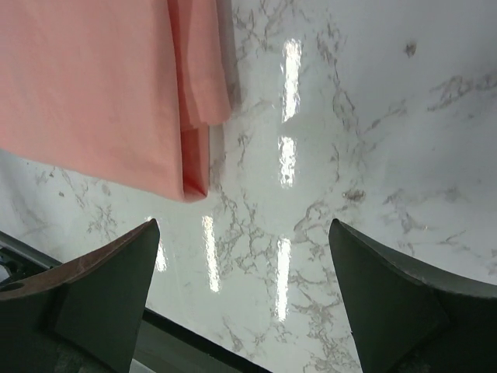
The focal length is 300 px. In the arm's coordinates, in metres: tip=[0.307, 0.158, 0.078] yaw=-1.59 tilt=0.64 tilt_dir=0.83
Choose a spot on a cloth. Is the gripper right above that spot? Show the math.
Cloth: pixel (112, 85)
Going straight down, the gripper lands at: (292, 179)
Offset right in the image ≈ -0.112 m
Offset up in the image ≈ 0.058 m
Image right, in the arm's axes = (cos(yaw), sin(yaw)) = (cos(-1.59), sin(-1.59)) = (-0.019, -1.000)
Image up, in the arm's axes = (-sin(yaw), cos(yaw)) = (1.000, -0.019)
Move = offset right × image right + offset up × image up = -0.112 × (-0.019, -1.000) + 0.058 × (1.000, -0.019) = (0.060, 0.111) m
New position = tip + move = (0.307, 0.158) + (0.060, 0.111) = (0.367, 0.269) m
Distance to move = √(0.060² + 0.111²) = 0.126 m
Lined up (within 0.02 m)? 0.126 ≥ 0.02, so no
